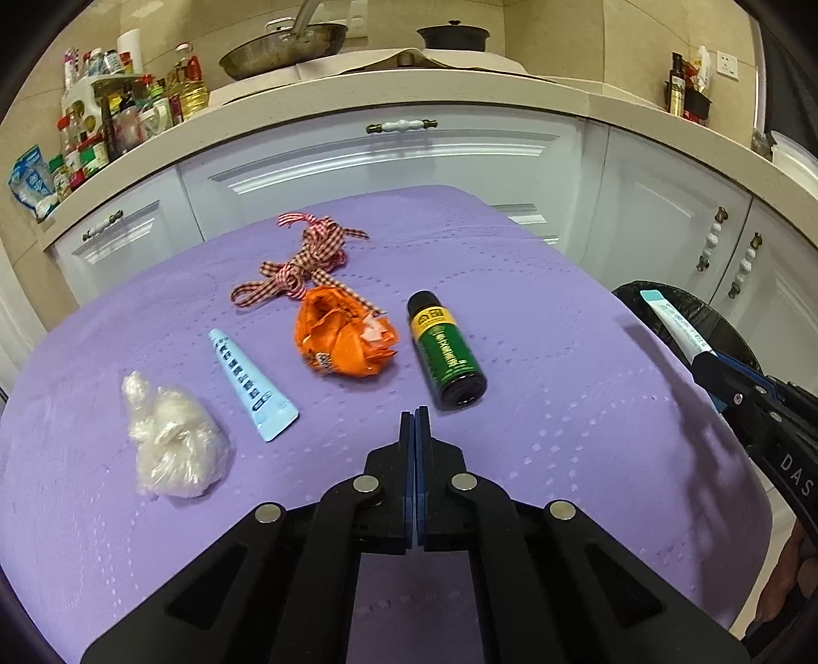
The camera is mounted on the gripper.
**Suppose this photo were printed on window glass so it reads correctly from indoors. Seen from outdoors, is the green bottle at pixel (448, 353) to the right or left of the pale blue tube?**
left

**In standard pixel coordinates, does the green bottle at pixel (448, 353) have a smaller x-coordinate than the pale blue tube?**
no

